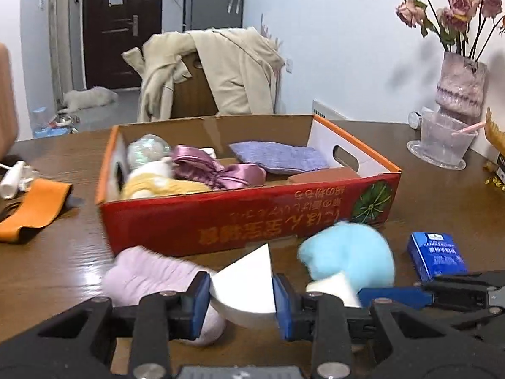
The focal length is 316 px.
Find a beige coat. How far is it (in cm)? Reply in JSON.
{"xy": [210, 69], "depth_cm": 107.7}
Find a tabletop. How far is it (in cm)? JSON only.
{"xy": [46, 284], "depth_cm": 25.2}
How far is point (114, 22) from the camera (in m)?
3.683
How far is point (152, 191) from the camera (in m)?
0.299
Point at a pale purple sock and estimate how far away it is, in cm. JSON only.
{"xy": [147, 280], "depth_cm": 22.2}
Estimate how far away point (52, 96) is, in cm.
276.7
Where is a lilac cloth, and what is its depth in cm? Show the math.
Location: (278, 157)
Edges: (232, 152), (330, 165)
Size in pixels = sqrt((330 - 232)^2 + (165 - 152)^2) = 99 px
Actual size: about 15.2 cm
Distance = focal length * actual size / size in pixels = 316 * 15.2 / 99 = 48.5 cm
